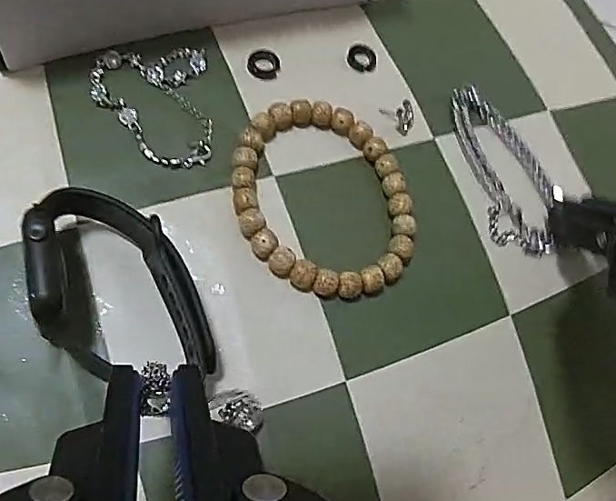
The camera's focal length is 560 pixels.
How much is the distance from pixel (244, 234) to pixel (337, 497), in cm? 9.5 cm
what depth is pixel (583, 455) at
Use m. 0.198 m
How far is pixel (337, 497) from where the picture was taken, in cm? 17.2 cm
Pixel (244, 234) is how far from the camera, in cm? 19.3 cm
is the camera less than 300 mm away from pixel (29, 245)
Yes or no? yes
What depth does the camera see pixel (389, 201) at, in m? 0.208 m
